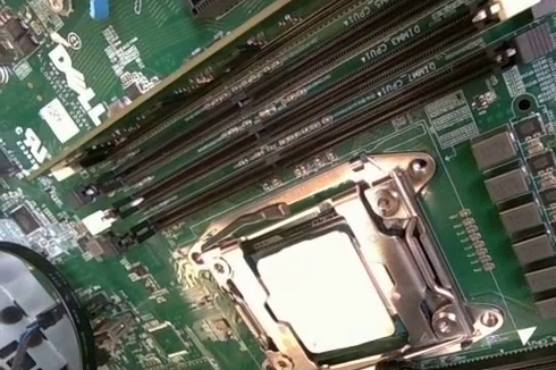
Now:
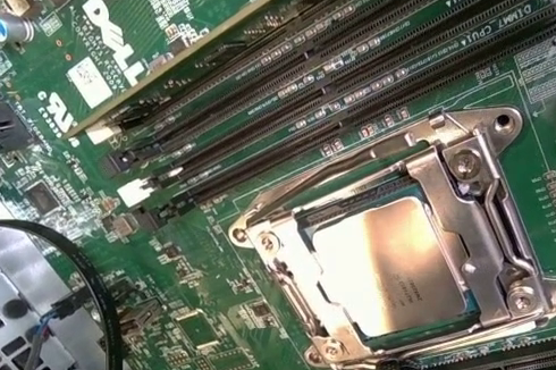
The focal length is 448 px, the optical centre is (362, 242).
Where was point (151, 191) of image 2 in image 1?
[112, 221]
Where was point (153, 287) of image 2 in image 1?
[127, 301]
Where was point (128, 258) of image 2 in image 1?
[103, 275]
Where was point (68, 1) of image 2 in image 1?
[36, 50]
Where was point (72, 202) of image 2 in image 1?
[51, 224]
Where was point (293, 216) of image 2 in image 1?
[239, 244]
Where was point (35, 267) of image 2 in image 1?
[26, 278]
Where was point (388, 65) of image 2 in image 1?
[314, 112]
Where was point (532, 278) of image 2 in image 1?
[453, 305]
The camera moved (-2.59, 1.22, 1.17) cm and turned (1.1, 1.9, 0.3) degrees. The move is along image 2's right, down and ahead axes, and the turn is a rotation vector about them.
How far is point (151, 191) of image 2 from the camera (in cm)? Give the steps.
In image 1: (112, 221)
Lens distortion: small
Corrected for the turn = (112, 221) rotated by (-1.1, -1.9, -0.3) degrees = (92, 231)
Parallax in x = 92 - 151 = -59 px
Pixels from centre = 92 - 362 = -270 px
Depth = (focal length × move right - pixels from centre × move ahead) / parallax = (448 × (-2.59) - (-270) × 1.17) / (-59) = (-1160.32 - (-315.9)) / (-59) = -844.42 / (-59) = 14.3 cm
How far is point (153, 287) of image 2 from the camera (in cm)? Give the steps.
In image 1: (127, 301)
Lens distortion: small
Corrected for the turn = (127, 301) rotated by (-1.1, -1.9, -0.3) degrees = (107, 312)
Parallax in x = 107 - 153 = -46 px
Pixels from centre = 107 - 362 = -255 px
Depth = (focal length × move right - pixels from centre × move ahead) / parallax = (448 × (-2.59) - (-255) × 1.17) / (-46) = (-1160.32 - (-298.35)) / (-46) = -861.97 / (-46) = 18.7 cm
